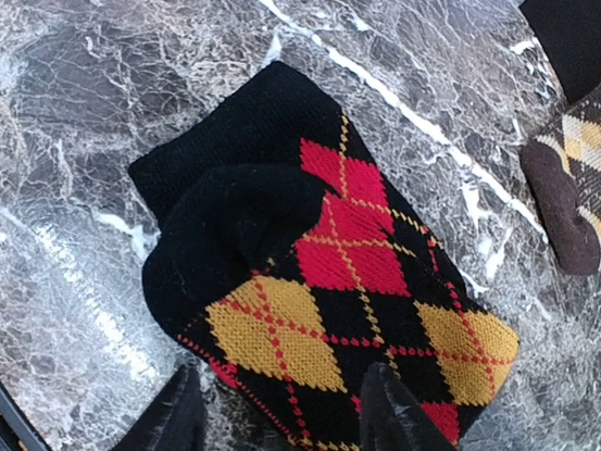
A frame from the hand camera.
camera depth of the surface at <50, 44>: 13 centimeters.
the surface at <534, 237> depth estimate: 16 centimeters.
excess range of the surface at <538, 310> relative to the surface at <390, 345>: 4 centimeters.
